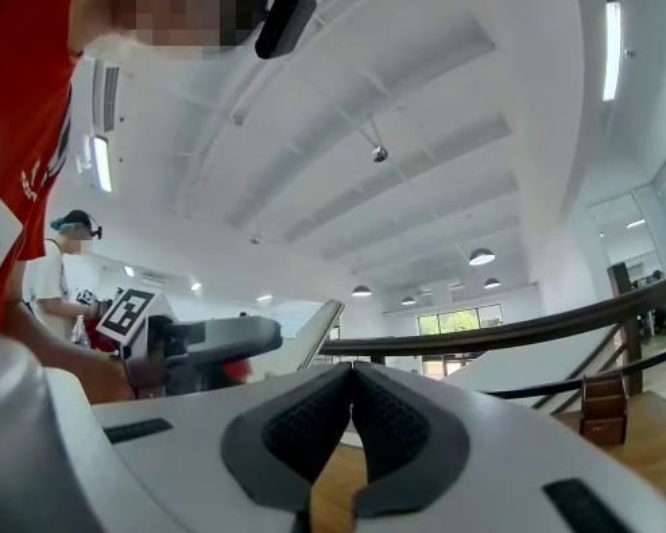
<question>Is pixel (x=318, y=96) farther from the camera than pixel (x=301, y=131)? (Y/N)</question>
<answer>N</answer>
<question>Along the viewing direction, how far away is pixel (x=378, y=174)?</question>
<answer>11.1ft</answer>
<question>Camera-to-pixel (x=383, y=205) range?</question>
<answer>13.2ft</answer>
<question>Looking from the camera, how much further away is pixel (x=445, y=258) than pixel (x=201, y=363)?</question>
<answer>17.6ft</answer>
